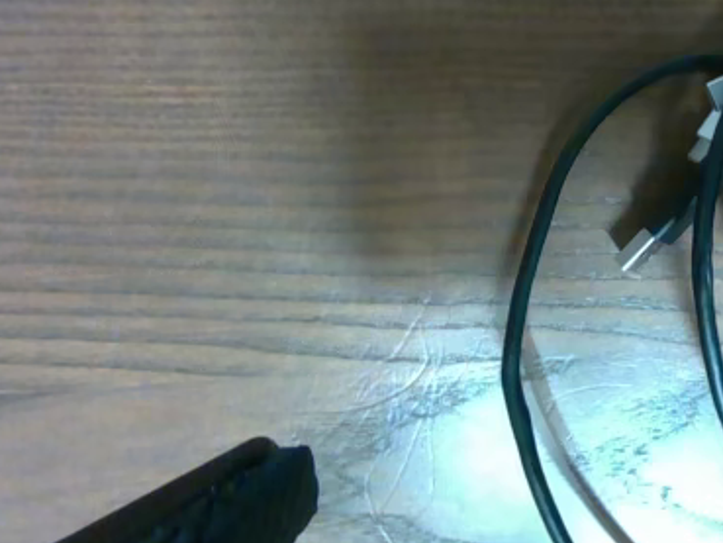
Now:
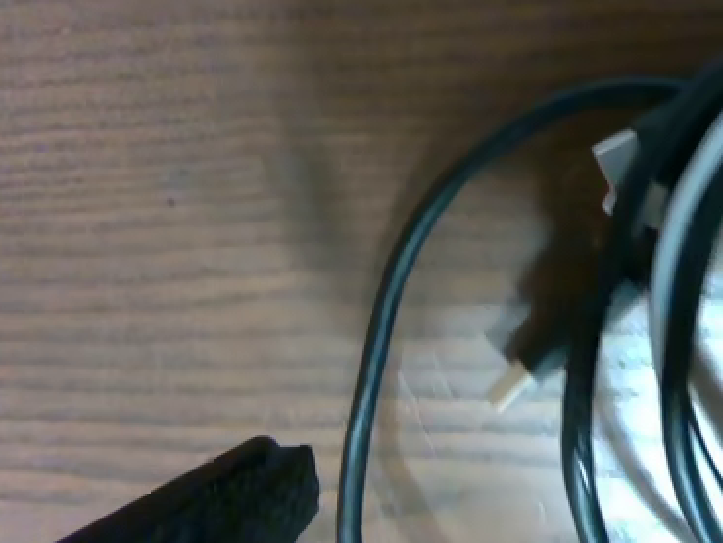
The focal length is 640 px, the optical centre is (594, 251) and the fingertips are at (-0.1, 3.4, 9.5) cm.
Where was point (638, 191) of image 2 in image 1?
out of view
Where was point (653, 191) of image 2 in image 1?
out of view
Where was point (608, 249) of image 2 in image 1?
[712, 143]
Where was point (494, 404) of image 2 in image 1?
[618, 269]
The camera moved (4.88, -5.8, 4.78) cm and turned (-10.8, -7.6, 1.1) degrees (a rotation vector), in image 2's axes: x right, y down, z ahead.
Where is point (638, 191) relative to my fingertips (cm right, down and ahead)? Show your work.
In image 1: out of view, so can't triangulate
Depth by eye ≈ 10.0 cm
Right of the camera = (x - centre x) · depth / focal length = (638 - 594) · 10.0 / 640 = 0.7 cm
Down from the camera = (y - centre y) · depth / focal length = (191 - 251) · 10.0 / 640 = -0.9 cm
From the fingertips = (right, down, depth) - fingertips = (0.7, -0.9, 10.0) - (-0.1, 3.4, 9.5) = (0.8, -4.3, 0.5) cm
Between the fingers? no
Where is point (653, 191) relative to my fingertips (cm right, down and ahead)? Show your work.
In image 1: out of view, so can't triangulate
Depth by eye ≈ 10.0 cm
Right of the camera = (x - centre x) · depth / focal length = (653 - 594) · 10.0 / 640 = 0.9 cm
Down from the camera = (y - centre y) · depth / focal length = (191 - 251) · 10.0 / 640 = -0.9 cm
From the fingertips = (right, down, depth) - fingertips = (0.9, -0.9, 10.0) - (-0.1, 3.4, 9.5) = (1.0, -4.3, 0.5) cm
Between the fingers? no
